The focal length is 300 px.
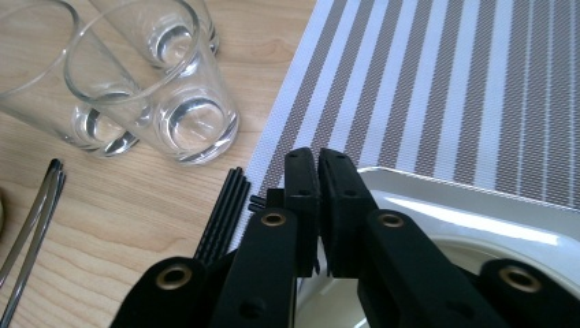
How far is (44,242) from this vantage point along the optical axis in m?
0.207

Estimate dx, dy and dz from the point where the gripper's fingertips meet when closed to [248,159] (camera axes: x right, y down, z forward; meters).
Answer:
(-0.037, -0.010, 0.095)

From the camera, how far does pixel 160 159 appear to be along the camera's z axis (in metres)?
0.220

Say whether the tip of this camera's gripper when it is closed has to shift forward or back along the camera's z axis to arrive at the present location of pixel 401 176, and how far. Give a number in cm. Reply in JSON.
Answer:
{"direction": "forward", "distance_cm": 5.5}

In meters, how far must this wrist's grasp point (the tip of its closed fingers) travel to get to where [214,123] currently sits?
0.096

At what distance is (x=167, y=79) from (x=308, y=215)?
97 millimetres

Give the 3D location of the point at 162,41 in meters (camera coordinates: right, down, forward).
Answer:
(-0.081, -0.078, 0.188)

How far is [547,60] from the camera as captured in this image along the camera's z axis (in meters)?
0.200

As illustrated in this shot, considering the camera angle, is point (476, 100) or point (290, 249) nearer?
point (290, 249)

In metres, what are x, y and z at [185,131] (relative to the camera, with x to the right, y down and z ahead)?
(-0.060, -0.019, 0.172)

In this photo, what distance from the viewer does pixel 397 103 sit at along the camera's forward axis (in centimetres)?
20.6

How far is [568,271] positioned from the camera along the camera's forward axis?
0.486 feet

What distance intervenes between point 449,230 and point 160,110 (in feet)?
0.546

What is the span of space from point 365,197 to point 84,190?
223 mm

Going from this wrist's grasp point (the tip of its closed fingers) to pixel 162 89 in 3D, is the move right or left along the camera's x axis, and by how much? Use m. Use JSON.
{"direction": "left", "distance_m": 0.067}

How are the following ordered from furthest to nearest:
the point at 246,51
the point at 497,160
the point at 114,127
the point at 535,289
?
the point at 246,51 → the point at 114,127 → the point at 497,160 → the point at 535,289

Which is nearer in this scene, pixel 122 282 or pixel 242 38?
pixel 122 282

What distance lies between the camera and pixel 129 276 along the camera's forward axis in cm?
18.7

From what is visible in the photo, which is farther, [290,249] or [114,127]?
[114,127]

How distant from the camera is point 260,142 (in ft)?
0.691

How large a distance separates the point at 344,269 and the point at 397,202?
10.7 centimetres

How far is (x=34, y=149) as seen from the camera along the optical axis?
0.244 metres

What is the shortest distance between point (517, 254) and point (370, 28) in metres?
0.186

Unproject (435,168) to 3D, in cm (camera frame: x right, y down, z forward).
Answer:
(9.0, 0.3, 18.3)

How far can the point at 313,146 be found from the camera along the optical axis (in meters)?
0.203

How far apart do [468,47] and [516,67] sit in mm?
34

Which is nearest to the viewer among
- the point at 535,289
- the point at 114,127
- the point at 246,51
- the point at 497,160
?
the point at 535,289
